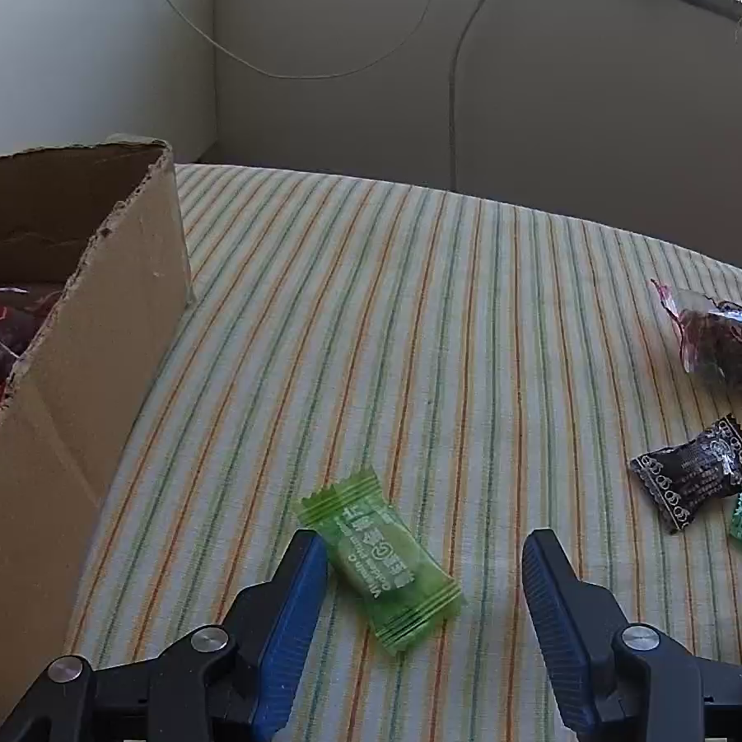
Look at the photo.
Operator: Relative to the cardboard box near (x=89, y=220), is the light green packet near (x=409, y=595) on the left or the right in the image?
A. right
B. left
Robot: A
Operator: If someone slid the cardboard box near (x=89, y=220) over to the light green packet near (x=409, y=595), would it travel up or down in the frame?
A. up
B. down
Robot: B
